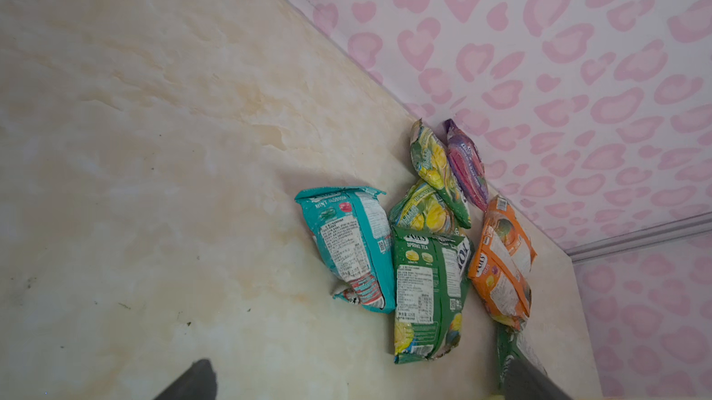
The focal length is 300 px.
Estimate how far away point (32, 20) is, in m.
0.24
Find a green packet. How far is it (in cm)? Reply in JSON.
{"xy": [431, 259], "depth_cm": 37.6}
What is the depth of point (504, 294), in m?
0.48
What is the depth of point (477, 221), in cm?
57.4
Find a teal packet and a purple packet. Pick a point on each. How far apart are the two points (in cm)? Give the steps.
Teal packet: pixel (344, 212), depth ≈ 32.0 cm
Purple packet: pixel (464, 157), depth ≈ 52.4 cm
Gap across the image ≈ 21.4 cm
Depth gap = 52.4 − 32.0 = 20.4 cm
Straight-line distance = √(gap across the image² + depth gap²) = √(21.4² + 20.4²) = 29.6 cm
